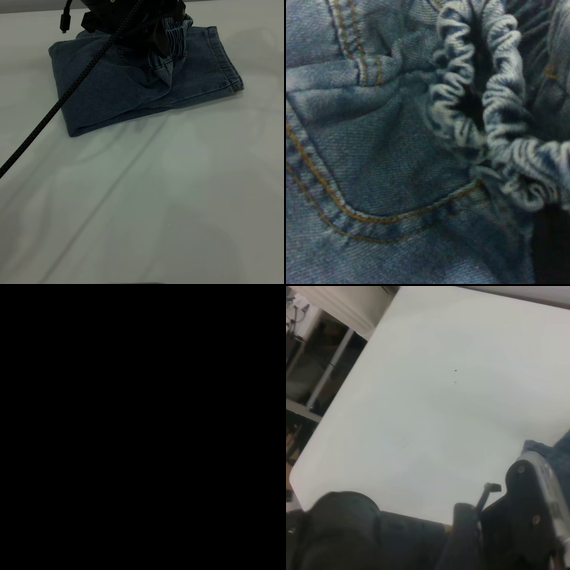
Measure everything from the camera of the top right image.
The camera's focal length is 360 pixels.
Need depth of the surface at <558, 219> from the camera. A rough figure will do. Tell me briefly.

Estimated at 4 in.

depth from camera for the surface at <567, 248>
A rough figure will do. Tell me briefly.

The camera is 4 in from the surface at <567, 248>.

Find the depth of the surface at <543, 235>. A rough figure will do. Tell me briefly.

Maybe 4 in.

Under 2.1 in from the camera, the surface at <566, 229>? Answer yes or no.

No

